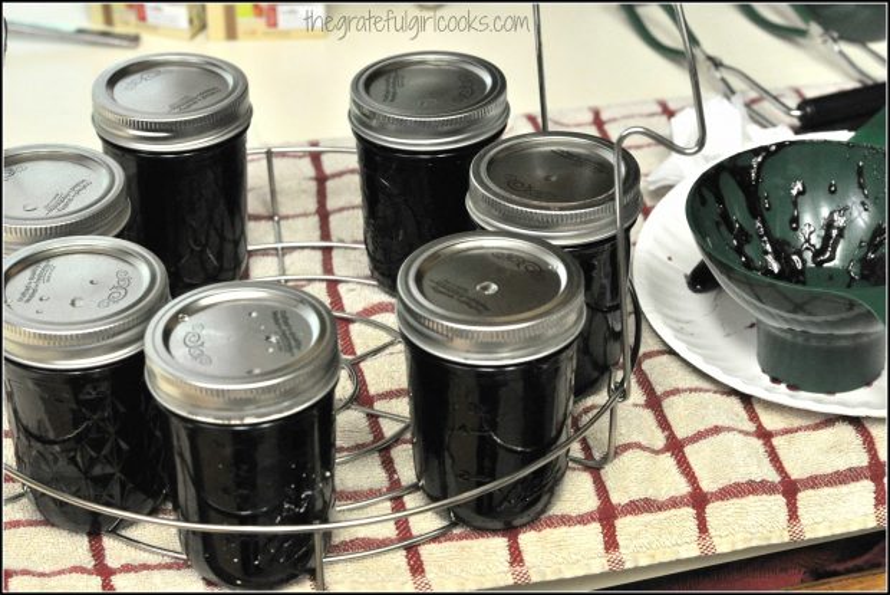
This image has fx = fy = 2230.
Q1. The silver metal jar lid at (241, 352) — depth? (Unit: cm) Just the number.
A1. 81.7

Q2. The black utensil handle — depth? (Unit: cm) Just the number.
A2. 109.6

Q3. The white plate — depth? (Unit: cm) Just the number.
A3. 98.4

Q4. The jar filled with dark jam at (249, 423) — depth? (Unit: cm) Just the number.
A4. 79.8

Q5. The spot at (427, 398) — depth? (Unit: cm) Just the number.
A5. 84.7

Q6. The spot at (714, 16) — depth? (Unit: cm) Just the number.
A6. 135.3

Q7. In this image, which is closer: the spot at (780, 29) or the spot at (484, 470)?
A7. spot at (484, 470)

